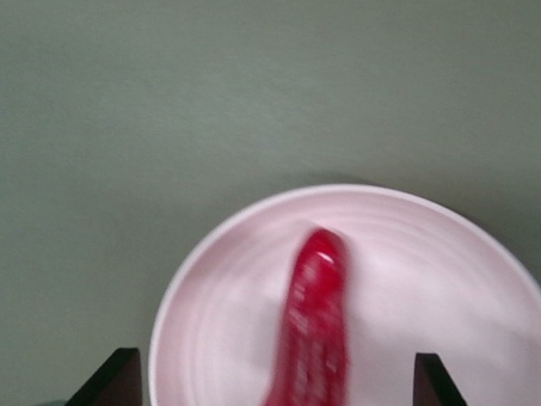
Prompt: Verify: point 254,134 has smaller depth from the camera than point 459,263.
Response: no

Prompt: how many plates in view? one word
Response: One

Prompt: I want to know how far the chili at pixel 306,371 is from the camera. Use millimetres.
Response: 214 mm

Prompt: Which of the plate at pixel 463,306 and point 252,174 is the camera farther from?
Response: point 252,174

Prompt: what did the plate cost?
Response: Can't tell the plate's price from a photo.

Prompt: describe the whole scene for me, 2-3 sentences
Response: A round pale pink plate sits on a plain grey-green surface, partly cut off by the bottom and right edges. A long, shiny red object that looks like a chili pepper lies on it, slightly blurred. Two dark gripper tips poke in from the bottom of the frame.

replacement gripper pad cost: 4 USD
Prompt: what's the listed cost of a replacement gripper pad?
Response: 4 USD

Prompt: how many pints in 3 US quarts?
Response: 3 US quarts is 6 US pints.

